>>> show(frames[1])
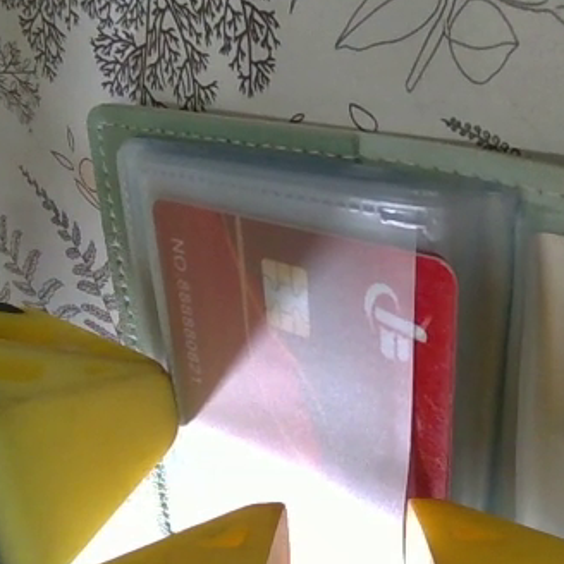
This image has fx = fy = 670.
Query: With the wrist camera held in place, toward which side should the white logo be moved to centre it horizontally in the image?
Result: Left
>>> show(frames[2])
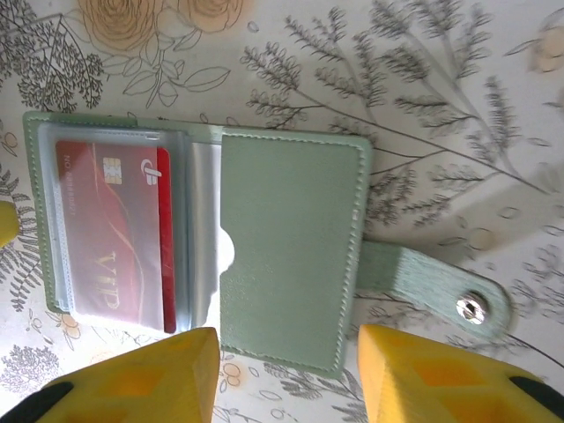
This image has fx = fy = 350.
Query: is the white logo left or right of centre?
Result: Left
